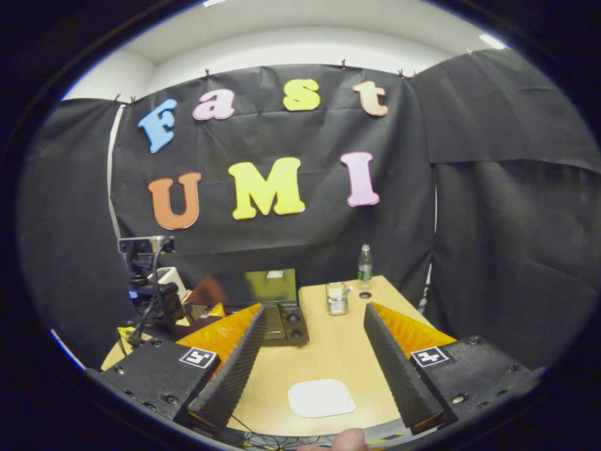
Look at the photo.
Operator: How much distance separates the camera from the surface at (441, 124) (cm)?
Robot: 72.0 cm
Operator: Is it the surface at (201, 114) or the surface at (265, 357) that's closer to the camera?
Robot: The surface at (265, 357)
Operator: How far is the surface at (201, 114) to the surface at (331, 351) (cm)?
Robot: 129.2 cm
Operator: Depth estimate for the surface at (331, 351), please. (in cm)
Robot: 46.4 cm
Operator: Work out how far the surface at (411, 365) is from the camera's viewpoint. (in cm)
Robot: 5.6 cm
